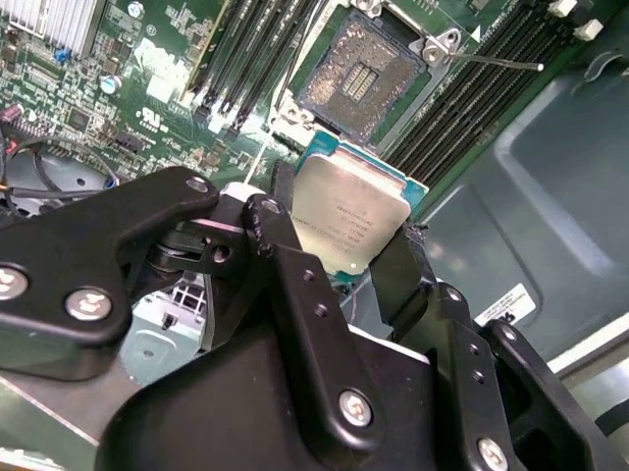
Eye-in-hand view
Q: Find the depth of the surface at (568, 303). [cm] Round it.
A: 16
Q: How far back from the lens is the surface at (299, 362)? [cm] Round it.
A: 7
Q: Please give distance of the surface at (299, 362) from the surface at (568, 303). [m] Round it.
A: 0.14
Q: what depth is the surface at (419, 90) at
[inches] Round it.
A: 9
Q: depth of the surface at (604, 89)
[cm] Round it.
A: 20
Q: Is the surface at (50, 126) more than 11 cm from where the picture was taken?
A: yes
